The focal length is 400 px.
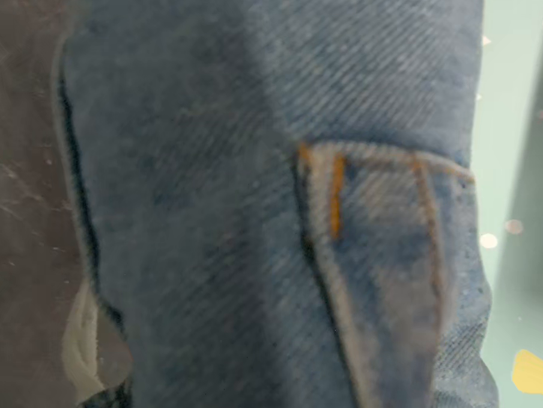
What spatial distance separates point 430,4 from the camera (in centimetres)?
6.2

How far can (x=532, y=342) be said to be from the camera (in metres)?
0.550

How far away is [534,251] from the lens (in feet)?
1.650

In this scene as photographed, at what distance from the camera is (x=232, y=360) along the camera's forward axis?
5.9 centimetres

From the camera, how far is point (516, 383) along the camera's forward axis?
0.587 m

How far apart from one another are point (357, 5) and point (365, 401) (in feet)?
0.174

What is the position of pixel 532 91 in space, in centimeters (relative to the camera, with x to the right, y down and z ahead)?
(29.6, -11.9, 43.5)

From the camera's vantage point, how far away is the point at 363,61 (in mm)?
59

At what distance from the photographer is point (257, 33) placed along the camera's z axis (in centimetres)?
5.6

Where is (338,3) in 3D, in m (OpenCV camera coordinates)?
(0.010, -0.027, 0.057)

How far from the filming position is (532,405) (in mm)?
587

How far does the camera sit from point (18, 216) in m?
0.193

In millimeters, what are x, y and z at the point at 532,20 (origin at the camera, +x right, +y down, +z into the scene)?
(282, -185, 409)
